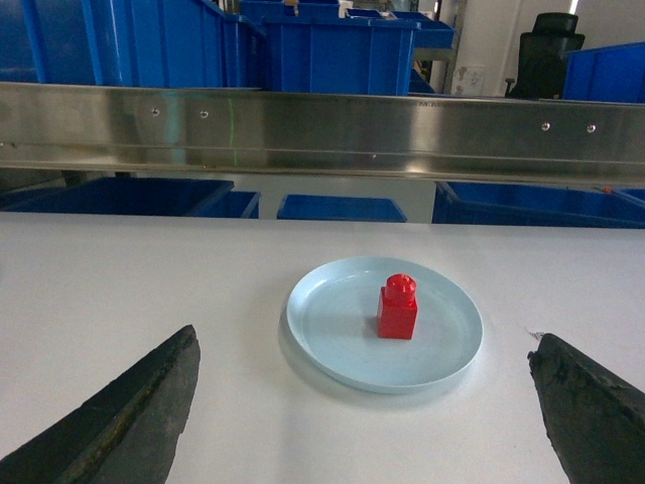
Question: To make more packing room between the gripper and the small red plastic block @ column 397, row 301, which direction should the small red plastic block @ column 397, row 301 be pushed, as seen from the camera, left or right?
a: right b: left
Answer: a

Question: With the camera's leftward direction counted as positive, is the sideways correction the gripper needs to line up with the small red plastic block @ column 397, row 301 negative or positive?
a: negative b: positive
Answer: a

